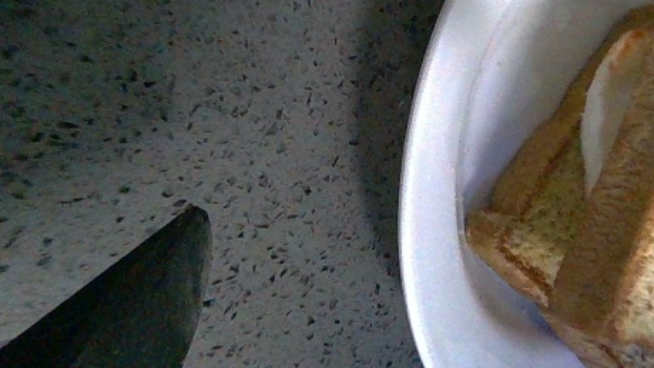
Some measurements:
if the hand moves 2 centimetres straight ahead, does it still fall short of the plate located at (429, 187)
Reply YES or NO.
YES
